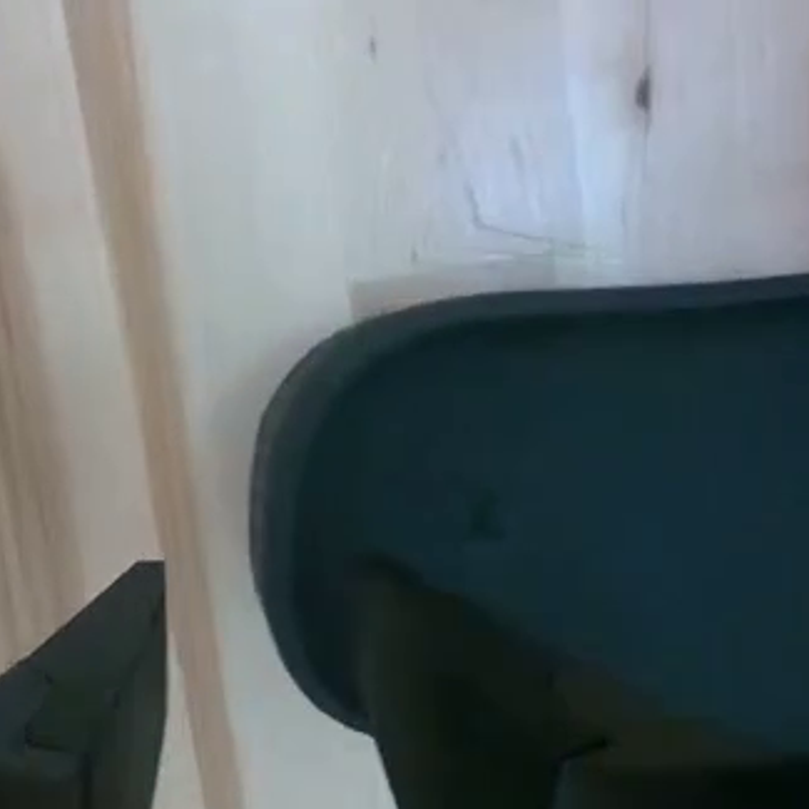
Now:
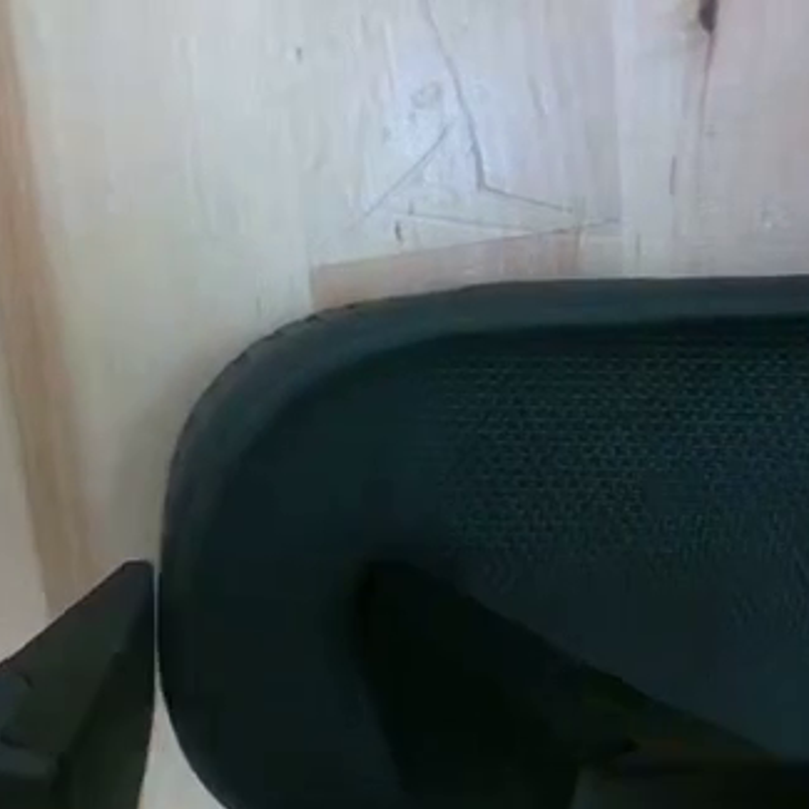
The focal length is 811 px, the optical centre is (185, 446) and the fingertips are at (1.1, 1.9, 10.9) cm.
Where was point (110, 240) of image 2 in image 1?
[214, 266]
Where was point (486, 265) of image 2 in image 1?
[481, 280]
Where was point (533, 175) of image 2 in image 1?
[516, 214]
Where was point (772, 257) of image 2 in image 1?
[703, 269]
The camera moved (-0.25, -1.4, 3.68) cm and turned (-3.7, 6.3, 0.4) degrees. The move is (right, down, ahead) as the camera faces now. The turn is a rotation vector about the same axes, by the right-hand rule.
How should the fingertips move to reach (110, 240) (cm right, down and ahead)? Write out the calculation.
Match in image 1: (214, 266)
Lens distortion: small
Without the rotation = (214, 266) rotated by (3.7, -6.3, -0.4) degrees = (123, 210)
Parallax in y = 210 - 240 = -30 px
Pixels from centre = 210 - 446 = -236 px
Depth = (focal length * move down - pixels from centre * move ahead) / parallax = (811 * (-1.4) - (-236) * 3.68) / (-30) = (-1135.4 - (-868.48)) / (-30) = -266.92 / (-30) = 8.9 cm
Right of the camera = (x - centre x) * depth / focal length = (110 - 185) * 8.9 / 811 = -0.8 cm
Down from the camera = (y - centre y) * depth / focal length = (240 - 446) * 8.9 / 811 = -2.3 cm
Offset = (right, down, depth) - fingertips = (-0.8, -2.3, 8.9) - (1.1, 1.9, 10.9) = (-1.9, -4.2, -2.0) cm
Between the fingers? no
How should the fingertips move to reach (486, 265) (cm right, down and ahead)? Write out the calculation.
Match in image 1: (481, 280)
Lens distortion: small
Without the rotation = (481, 280) rotated by (3.7, -6.3, -0.4) degrees = (386, 229)
Parallax in x = 386 - 486 = -100 px
Pixels from centre = 386 - 185 = 201 px
Depth = (focal length * move right - pixels from centre * move ahead) / parallax = (811 * (-0.25) - 201 * 3.68) / (-100) = (-202.75 - 739.68) / (-100) = -942.43 / (-100) = 9.4 cm
Right of the camera = (x - centre x) * depth / focal length = (486 - 185) * 9.4 / 811 = 3.5 cm
Down from the camera = (y - centre y) * depth / focal length = (265 - 446) * 9.4 / 811 = -2.1 cm
Offset = (right, down, depth) - fingertips = (3.5, -2.1, 9.4) - (1.1, 1.9, 10.9) = (2.4, -4.0, -1.5) cm
Between the fingers? no
